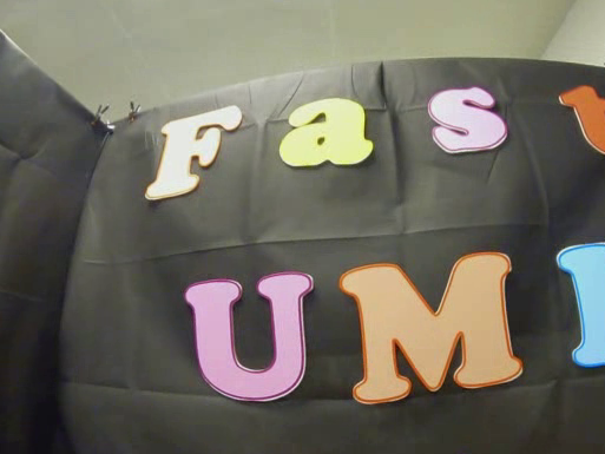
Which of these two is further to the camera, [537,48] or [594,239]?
[537,48]

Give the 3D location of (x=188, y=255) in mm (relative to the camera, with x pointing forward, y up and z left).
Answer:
(884, -70, 281)

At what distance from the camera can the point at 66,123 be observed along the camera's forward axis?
1003mm

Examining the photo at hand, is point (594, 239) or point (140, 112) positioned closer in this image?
point (594, 239)

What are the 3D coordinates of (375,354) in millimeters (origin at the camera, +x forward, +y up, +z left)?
(648, -268, -134)

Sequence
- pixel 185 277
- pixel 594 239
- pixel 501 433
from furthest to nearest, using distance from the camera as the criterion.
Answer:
pixel 185 277 > pixel 594 239 > pixel 501 433

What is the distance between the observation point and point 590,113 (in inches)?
27.05

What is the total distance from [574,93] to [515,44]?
1561 millimetres

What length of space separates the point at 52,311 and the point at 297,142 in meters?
0.858

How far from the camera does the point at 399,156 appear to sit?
827mm

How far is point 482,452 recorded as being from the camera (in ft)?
1.680

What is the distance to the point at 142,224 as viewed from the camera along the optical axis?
3.226ft

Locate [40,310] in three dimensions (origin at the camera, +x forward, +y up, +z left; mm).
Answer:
(817, -212, 730)

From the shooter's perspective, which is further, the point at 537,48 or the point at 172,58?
the point at 172,58

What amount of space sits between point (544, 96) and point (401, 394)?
889 millimetres

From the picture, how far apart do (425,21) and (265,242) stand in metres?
1.980

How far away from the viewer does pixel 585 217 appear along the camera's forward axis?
0.614 m

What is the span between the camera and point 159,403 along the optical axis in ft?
2.367

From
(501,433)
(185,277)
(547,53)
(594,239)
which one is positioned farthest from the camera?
(547,53)

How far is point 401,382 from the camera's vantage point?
61.4 centimetres

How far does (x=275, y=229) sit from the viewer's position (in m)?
0.838

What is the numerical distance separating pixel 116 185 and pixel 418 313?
99.5cm

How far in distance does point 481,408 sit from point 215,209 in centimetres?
78.6
